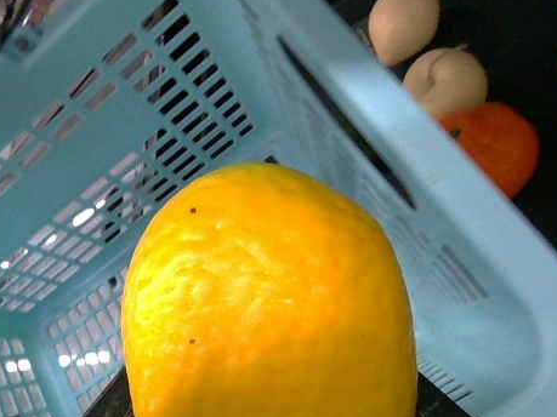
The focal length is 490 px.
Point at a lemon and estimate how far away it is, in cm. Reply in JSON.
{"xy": [271, 349], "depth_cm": 6.6}
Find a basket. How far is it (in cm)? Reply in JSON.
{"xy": [102, 163], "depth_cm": 33.7}
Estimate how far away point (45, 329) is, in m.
0.446
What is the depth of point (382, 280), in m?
0.072
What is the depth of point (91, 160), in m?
0.331
